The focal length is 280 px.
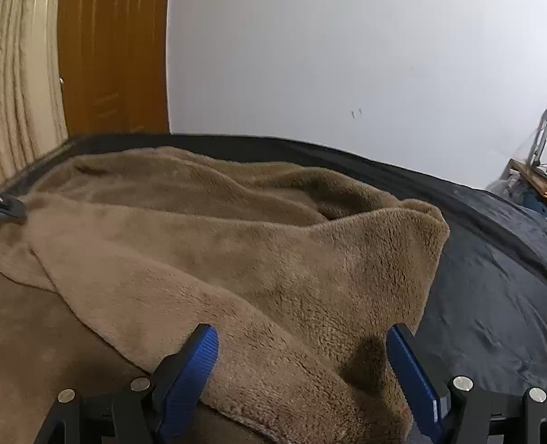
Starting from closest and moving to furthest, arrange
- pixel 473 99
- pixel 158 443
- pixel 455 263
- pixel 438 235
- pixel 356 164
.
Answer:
pixel 158 443, pixel 438 235, pixel 455 263, pixel 356 164, pixel 473 99

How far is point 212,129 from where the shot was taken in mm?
1774

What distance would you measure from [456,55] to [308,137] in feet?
3.388

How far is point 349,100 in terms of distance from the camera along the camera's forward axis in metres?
1.452

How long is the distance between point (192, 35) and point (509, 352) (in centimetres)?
196.3

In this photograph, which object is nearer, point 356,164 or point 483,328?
point 483,328

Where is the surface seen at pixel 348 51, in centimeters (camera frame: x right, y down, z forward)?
(38.0, -95.3, 129.9)

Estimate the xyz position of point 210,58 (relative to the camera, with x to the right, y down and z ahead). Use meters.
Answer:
(-0.410, -1.027, 1.508)

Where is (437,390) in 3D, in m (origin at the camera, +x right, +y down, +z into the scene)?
(0.046, 0.047, 0.059)

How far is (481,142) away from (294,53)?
123.3cm

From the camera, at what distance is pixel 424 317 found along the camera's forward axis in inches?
7.00

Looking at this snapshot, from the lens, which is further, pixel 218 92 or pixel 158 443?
pixel 218 92

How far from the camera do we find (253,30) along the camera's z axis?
1349mm

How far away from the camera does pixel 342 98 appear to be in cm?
145.4

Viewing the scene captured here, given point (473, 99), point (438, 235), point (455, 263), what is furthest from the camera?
point (473, 99)

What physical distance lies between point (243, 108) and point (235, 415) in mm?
1753

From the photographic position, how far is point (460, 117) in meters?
1.292

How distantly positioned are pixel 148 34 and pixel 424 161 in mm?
1880

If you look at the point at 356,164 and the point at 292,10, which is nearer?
the point at 356,164

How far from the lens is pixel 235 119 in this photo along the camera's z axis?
170.0 cm

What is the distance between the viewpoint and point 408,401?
72 mm

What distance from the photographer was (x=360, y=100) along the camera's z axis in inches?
56.37

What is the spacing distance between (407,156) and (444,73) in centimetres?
57.7
